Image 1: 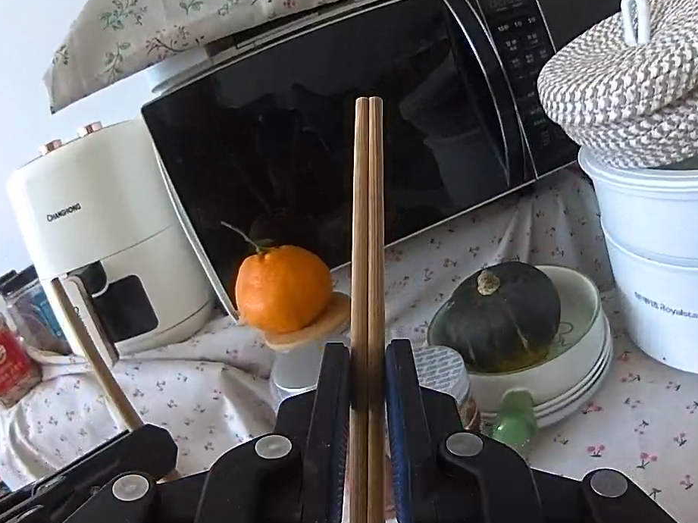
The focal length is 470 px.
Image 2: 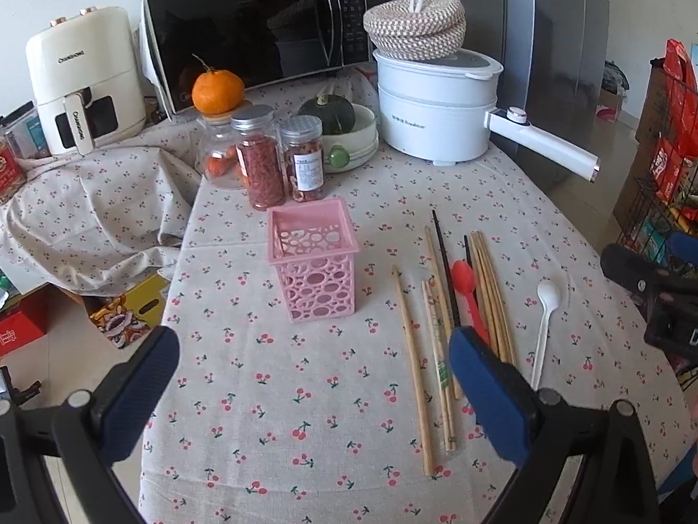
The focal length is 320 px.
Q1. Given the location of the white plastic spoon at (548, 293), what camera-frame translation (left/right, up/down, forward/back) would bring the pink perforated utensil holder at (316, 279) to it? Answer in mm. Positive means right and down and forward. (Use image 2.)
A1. 268, 27, 5

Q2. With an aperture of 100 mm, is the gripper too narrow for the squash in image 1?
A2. no

